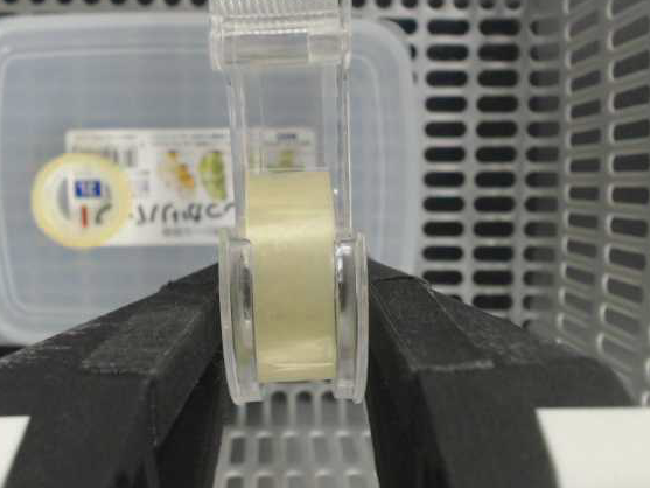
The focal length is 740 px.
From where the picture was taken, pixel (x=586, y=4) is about 39.1 cm away.
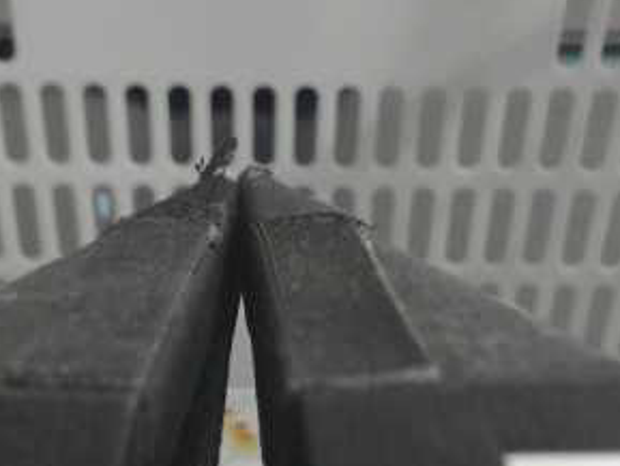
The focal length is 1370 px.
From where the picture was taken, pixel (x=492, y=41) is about 49.8 cm away.
